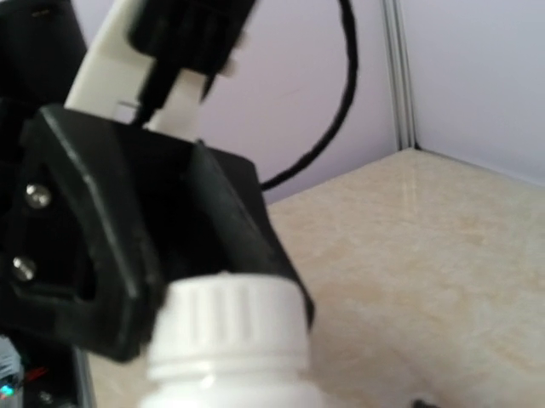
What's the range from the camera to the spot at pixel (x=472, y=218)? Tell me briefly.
Looking through the camera, the spot at pixel (x=472, y=218) is about 60.0 centimeters away.
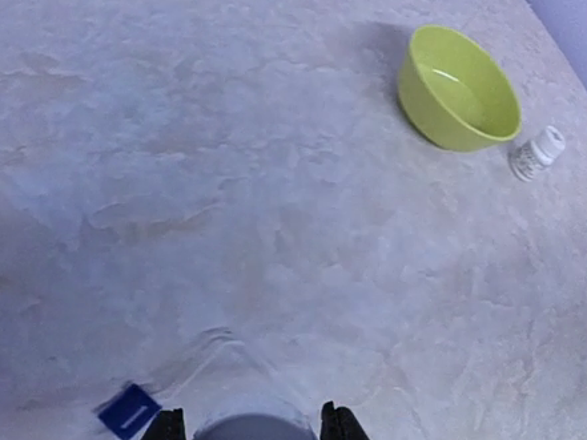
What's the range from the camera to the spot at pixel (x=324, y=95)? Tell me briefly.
Looking through the camera, the spot at pixel (x=324, y=95) is about 33.8 centimeters away.
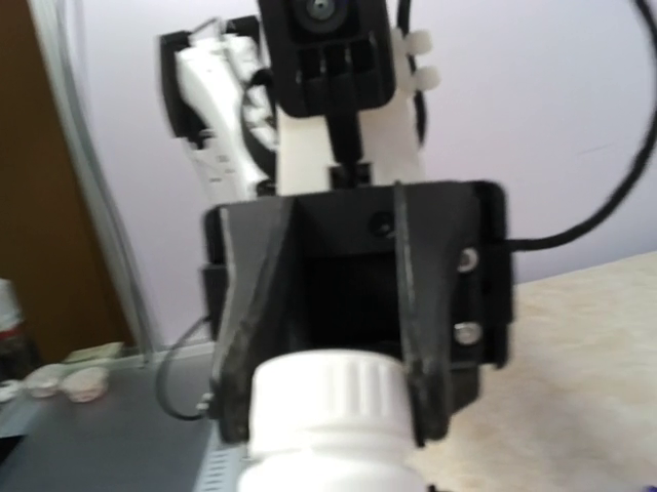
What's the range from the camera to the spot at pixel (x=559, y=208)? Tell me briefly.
Looking through the camera, the spot at pixel (x=559, y=208) is about 80.3 centimeters away.
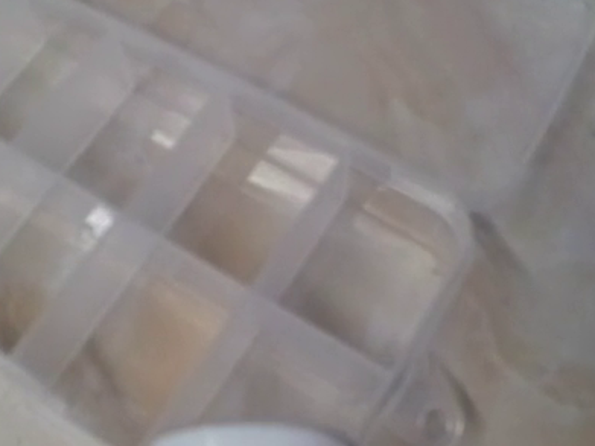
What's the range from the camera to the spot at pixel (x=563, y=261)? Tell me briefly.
Looking through the camera, the spot at pixel (x=563, y=261) is about 14.1 centimeters away.
